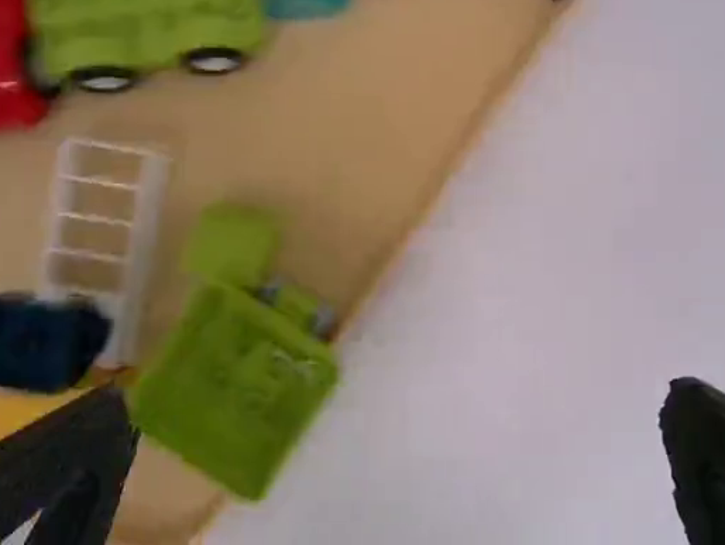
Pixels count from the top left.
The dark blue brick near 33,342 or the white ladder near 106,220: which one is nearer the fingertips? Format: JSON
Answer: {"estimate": "dark blue brick"}
